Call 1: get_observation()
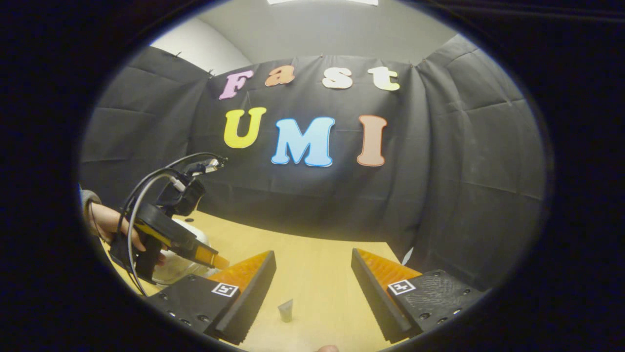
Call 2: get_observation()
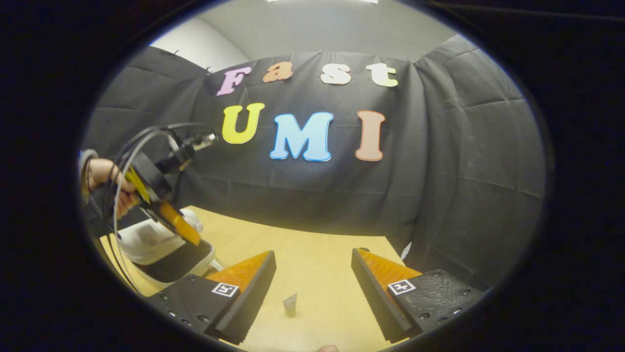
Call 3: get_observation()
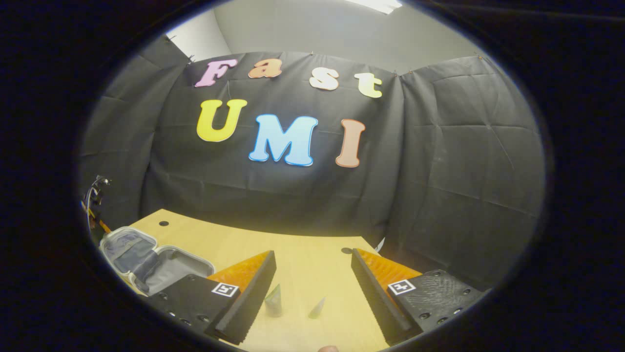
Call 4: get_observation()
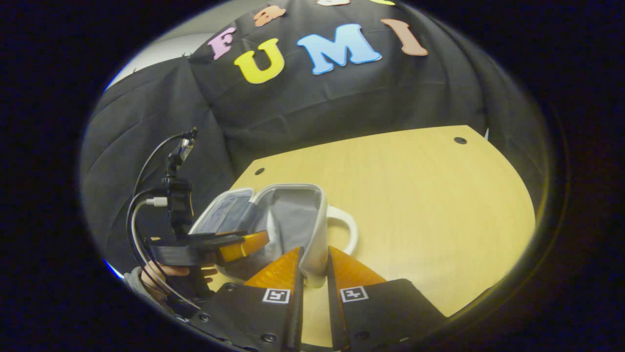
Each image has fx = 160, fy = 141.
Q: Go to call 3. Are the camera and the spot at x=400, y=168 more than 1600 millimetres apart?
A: No.
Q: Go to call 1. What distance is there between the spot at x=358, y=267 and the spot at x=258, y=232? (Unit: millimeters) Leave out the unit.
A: 643
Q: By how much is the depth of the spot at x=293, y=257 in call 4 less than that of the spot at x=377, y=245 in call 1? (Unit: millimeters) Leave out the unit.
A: 481
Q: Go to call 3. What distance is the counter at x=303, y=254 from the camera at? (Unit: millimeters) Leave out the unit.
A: 552
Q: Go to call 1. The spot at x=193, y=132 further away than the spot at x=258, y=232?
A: Yes.
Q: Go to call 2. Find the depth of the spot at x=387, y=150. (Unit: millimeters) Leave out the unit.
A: 735
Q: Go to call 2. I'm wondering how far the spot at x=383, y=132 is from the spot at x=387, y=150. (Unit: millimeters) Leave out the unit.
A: 108
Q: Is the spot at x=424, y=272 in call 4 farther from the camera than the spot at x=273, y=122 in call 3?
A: No.
